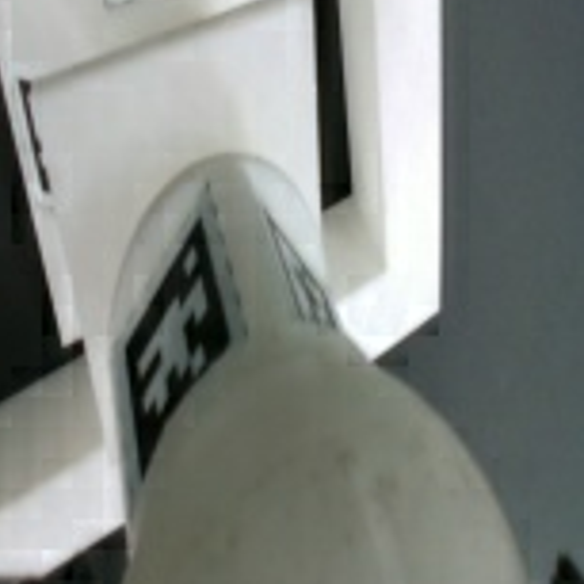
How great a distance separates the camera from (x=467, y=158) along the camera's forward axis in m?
0.232

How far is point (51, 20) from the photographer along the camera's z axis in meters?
0.152

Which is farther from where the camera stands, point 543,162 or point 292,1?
point 543,162

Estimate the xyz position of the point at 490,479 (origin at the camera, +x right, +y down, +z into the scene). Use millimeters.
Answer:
(100, 53, 303)

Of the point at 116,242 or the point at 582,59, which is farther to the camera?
the point at 582,59

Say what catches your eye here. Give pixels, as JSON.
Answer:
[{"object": "bulb", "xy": [261, 452]}]

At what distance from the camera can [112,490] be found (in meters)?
0.188

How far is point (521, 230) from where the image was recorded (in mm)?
255

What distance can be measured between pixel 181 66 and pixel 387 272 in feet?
0.279

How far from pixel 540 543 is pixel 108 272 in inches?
10.96

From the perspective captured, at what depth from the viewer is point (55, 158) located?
0.447 feet

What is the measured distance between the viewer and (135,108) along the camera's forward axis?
0.451 ft

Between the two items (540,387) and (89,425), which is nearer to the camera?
(89,425)

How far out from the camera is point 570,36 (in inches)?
9.06

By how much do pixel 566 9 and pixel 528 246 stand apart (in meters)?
0.059

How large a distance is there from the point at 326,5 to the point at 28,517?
0.417 ft

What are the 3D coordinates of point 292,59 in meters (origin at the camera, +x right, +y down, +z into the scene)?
(0.000, -0.031, 0.142)

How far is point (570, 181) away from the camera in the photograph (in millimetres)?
255
